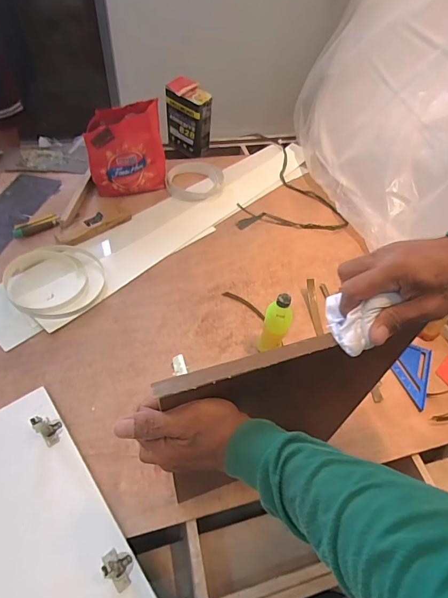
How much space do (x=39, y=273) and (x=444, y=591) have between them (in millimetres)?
1085

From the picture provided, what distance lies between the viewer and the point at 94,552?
66.8cm

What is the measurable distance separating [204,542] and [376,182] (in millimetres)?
1154

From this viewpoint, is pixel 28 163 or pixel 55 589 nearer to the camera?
pixel 55 589

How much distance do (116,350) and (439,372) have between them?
2.690 feet

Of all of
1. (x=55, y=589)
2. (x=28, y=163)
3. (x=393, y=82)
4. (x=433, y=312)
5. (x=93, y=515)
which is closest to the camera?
(x=433, y=312)

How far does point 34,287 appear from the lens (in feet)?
3.402

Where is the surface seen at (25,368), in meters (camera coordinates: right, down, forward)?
(-0.467, 0.161, 0.909)

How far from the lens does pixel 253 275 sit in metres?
1.142

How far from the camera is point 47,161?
1.390 meters

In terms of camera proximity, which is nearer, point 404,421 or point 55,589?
point 55,589

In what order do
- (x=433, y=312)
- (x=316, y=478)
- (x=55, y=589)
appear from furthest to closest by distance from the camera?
(x=55, y=589)
(x=433, y=312)
(x=316, y=478)

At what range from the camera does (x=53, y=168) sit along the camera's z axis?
1380 mm

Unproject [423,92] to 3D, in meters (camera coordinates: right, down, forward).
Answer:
(0.589, -0.611, 1.062)

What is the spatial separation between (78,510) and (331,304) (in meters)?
0.610

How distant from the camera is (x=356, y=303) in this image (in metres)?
0.374

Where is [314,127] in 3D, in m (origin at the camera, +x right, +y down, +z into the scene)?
(0.356, -0.672, 1.429)

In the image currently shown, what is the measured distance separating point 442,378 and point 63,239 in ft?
3.653

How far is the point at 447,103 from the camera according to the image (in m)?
0.982

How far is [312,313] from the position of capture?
41.16 inches

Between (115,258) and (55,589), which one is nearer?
(55,589)

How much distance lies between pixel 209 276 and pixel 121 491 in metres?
0.596

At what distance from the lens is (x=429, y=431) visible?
0.857 m
